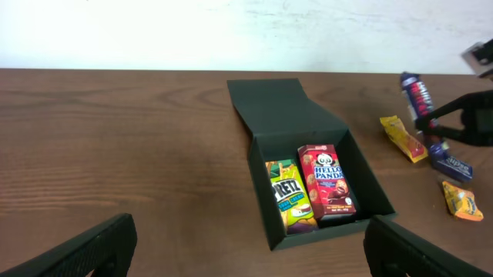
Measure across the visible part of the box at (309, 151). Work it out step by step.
Real span ≈ 21.2 cm
Opposite edges: (249, 167), (354, 140)
Apparent span = √((354 - 249)² + (167 - 140)²) = 108 px
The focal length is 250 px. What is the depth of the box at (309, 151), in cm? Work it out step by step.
Depth = focal length · real span / apparent span = 250 · 21.2 / 108 = 49.1 cm
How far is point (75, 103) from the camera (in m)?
0.529
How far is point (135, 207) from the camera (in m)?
0.419
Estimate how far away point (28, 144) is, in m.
0.457
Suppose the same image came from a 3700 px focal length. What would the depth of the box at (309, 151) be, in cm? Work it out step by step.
Depth = focal length · real span / apparent span = 3700 · 21.2 / 108 = 726.3 cm
